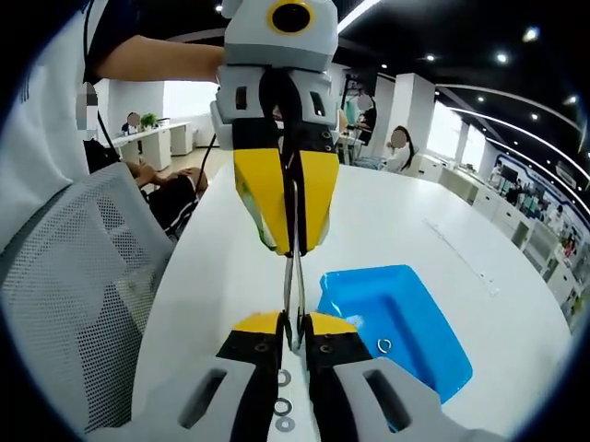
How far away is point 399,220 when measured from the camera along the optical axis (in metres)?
0.430

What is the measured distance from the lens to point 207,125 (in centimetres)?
365.7

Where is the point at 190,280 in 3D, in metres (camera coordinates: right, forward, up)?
(-0.135, 0.215, -0.070)

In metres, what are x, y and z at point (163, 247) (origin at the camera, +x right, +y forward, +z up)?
(-0.202, 0.245, -0.033)

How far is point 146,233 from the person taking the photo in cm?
21.8

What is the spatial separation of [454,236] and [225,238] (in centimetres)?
55.7

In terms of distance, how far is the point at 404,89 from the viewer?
2.946 metres

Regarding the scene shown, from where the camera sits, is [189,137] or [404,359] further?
[189,137]

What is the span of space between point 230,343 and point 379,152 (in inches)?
194.28

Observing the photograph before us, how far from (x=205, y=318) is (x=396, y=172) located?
2183 mm

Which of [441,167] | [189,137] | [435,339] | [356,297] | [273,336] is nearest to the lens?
[273,336]

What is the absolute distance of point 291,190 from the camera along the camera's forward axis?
3.54 inches

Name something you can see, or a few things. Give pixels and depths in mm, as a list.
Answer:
- shallow rectangular blue plastic tray (406,312): 196 mm
- broad white table (397,230): 388 mm

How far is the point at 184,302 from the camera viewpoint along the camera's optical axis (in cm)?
18.6

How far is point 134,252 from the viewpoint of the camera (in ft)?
0.650

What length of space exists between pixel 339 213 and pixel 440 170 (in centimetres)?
299.8

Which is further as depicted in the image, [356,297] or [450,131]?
[450,131]

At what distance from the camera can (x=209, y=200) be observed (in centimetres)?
39.9
